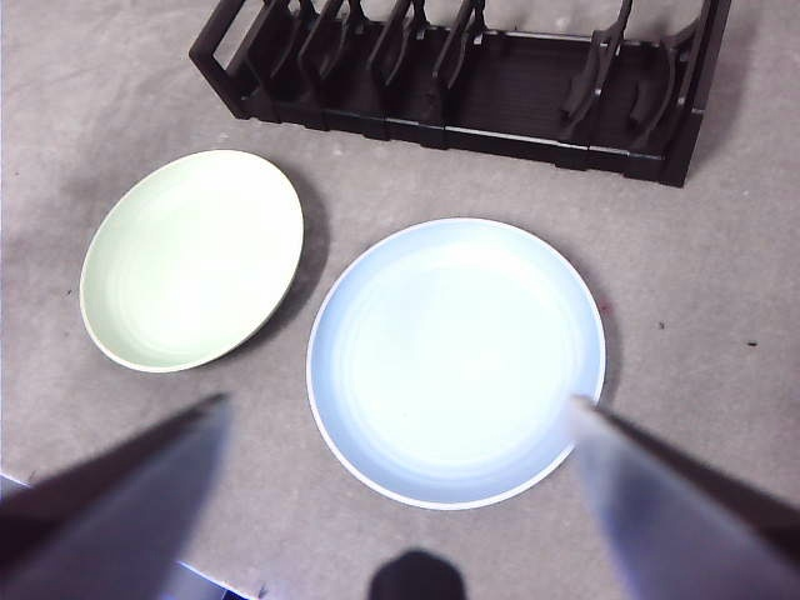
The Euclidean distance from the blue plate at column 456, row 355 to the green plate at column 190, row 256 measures twenty-five centimetres.
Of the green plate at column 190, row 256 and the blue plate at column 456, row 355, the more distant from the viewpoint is the green plate.
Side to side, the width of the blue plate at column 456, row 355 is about twenty centimetres.
